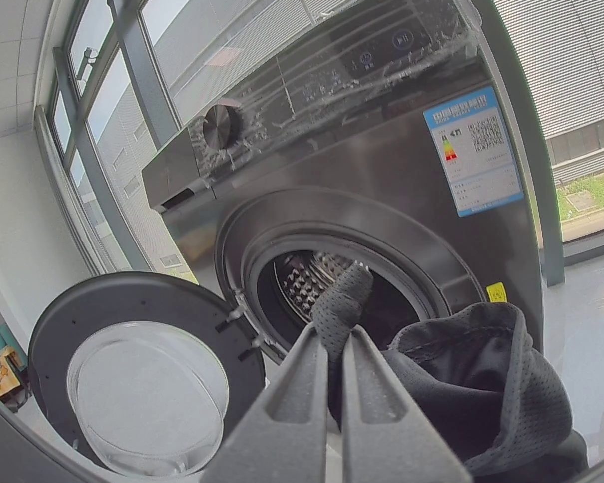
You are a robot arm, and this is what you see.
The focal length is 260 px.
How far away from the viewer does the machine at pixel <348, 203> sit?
0.29 m
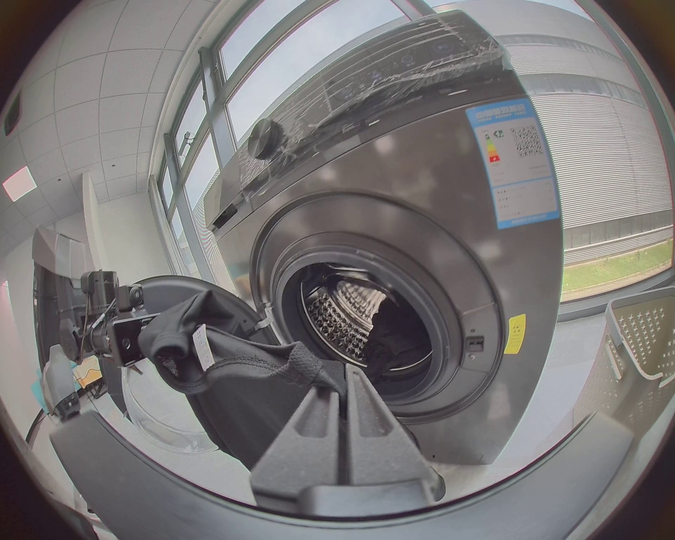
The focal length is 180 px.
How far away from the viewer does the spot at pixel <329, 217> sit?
0.23 m
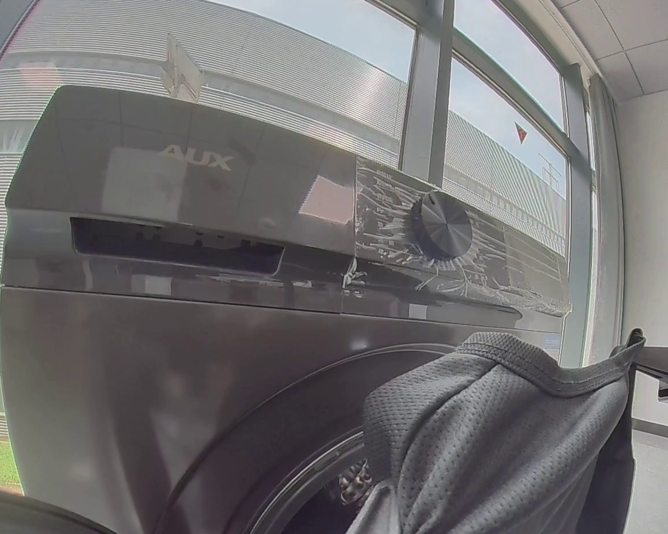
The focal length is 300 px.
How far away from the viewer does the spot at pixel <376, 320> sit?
0.21 m
